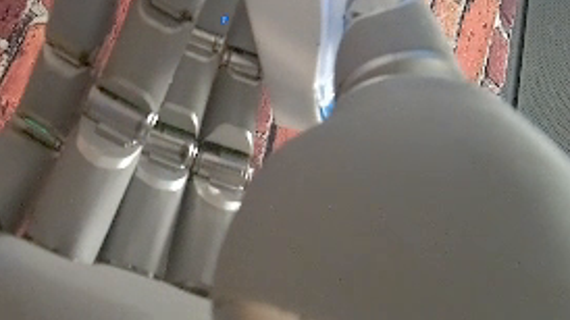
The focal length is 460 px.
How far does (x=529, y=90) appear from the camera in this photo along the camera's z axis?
1575 millimetres

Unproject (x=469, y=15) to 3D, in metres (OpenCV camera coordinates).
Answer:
(0.286, -0.222, 0.876)

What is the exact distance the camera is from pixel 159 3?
0.098m

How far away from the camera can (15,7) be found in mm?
472

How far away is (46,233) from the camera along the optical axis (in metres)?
0.091

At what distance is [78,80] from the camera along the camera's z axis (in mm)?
103

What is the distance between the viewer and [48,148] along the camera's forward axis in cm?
10.0

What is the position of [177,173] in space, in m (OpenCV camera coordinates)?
(-0.028, 0.003, 0.117)

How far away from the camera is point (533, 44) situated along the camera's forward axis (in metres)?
1.612

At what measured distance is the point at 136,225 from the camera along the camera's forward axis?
10.8cm

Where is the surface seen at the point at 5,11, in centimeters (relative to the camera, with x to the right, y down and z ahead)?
(-31.6, -15.8, 46.5)

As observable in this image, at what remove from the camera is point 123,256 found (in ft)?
0.346
